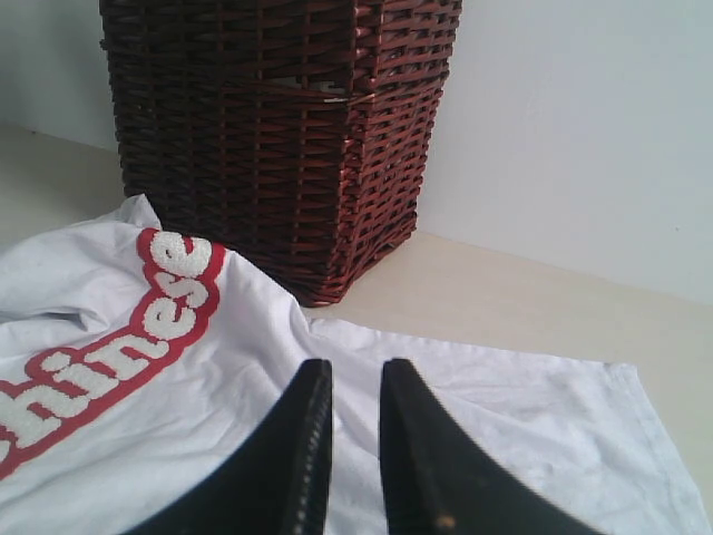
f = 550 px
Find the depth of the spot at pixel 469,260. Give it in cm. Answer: That's 65.3 cm.
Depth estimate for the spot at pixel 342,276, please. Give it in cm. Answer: Its depth is about 50.8 cm.
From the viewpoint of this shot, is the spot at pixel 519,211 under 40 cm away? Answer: No.
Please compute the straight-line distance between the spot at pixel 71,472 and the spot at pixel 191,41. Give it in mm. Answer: I get 316 mm.
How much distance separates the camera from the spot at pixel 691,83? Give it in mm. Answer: 532 mm from the camera.
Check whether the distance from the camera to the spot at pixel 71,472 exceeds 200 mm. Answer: Yes.
